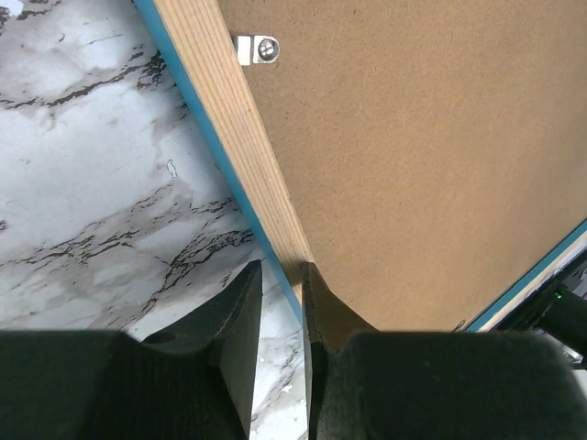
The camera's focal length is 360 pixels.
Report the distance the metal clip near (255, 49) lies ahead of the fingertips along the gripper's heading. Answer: 2.8 cm
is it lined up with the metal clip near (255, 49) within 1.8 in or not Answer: no
